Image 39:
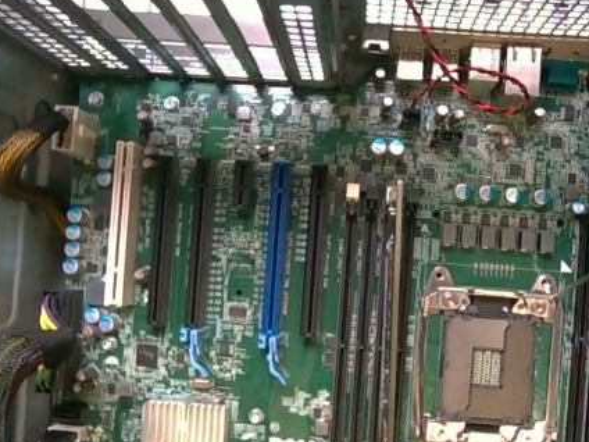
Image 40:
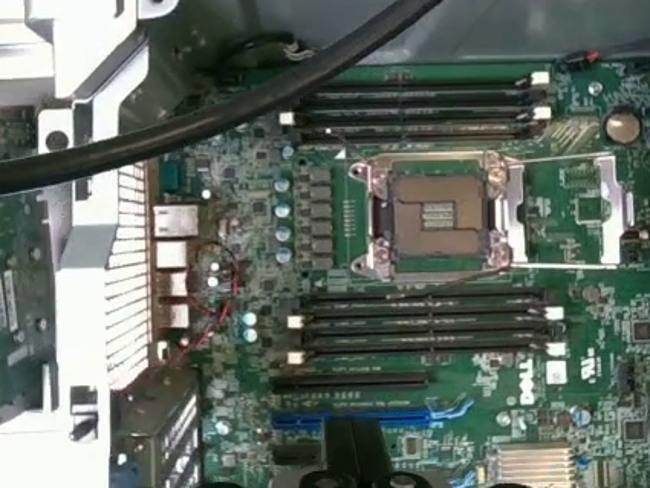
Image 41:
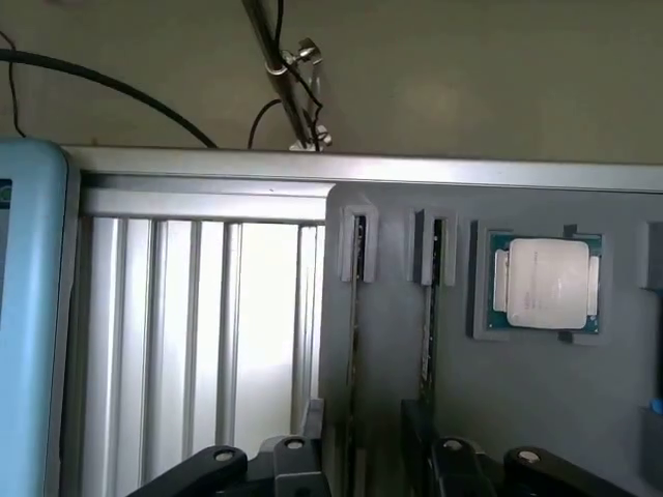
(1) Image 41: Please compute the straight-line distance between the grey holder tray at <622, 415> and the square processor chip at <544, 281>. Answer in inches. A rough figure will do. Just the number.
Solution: 3
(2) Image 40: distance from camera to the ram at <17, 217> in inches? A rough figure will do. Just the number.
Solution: 12
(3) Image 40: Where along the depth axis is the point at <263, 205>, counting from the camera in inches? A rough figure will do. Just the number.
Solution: 14
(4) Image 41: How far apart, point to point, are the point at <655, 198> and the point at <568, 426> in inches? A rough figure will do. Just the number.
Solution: 5
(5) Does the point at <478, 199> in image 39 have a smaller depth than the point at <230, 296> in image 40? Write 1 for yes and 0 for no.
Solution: 1
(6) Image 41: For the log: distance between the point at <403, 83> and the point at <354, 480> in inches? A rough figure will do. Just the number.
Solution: 41
